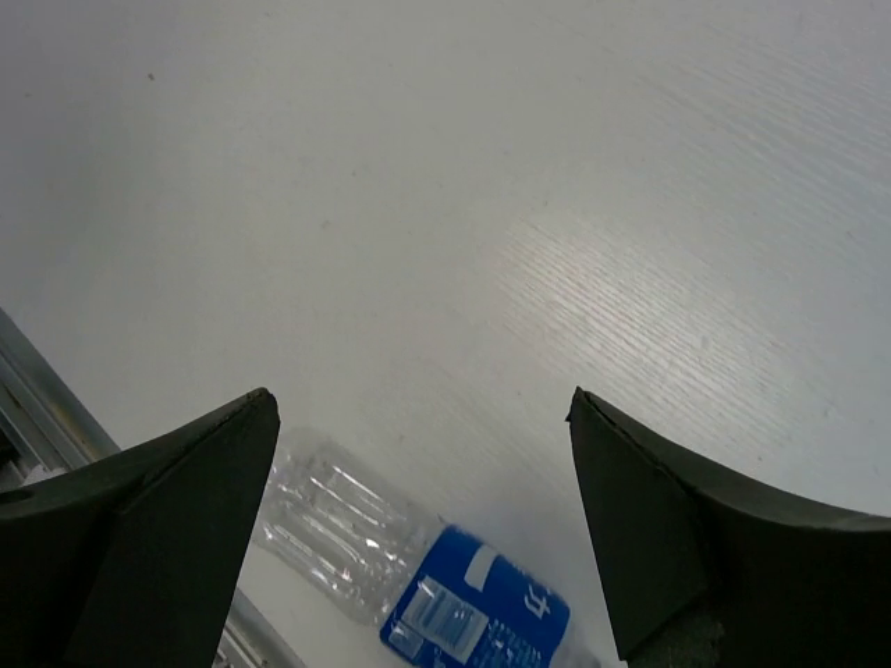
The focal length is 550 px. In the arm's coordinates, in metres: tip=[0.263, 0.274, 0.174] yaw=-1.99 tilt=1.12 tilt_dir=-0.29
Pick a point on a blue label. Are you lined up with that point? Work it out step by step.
Blue label: pixel (468, 611)
Where the gripper would land if it went straight down: (506, 431)
Offset right in the picture ≈ -0.009 m
Offset up in the picture ≈ -0.080 m
Picture right, in the arm's axes = (cos(yaw), sin(yaw)) = (cos(-1.99), sin(-1.99)) = (-0.407, -0.913)
Picture up, in the arm's axes = (-sin(yaw), cos(yaw)) = (0.913, -0.407)
Move = offset right × picture right + offset up × picture up = -0.009 × (-0.407, -0.913) + (-0.080) × (0.913, -0.407) = (-0.069, 0.041) m
New position = tip + move = (0.263, 0.274) + (-0.069, 0.041) = (0.194, 0.315) m
Distance to move = √((-0.069)² + 0.041²) = 0.080 m
Lined up (within 0.02 m)? 0.080 ≥ 0.02, so no
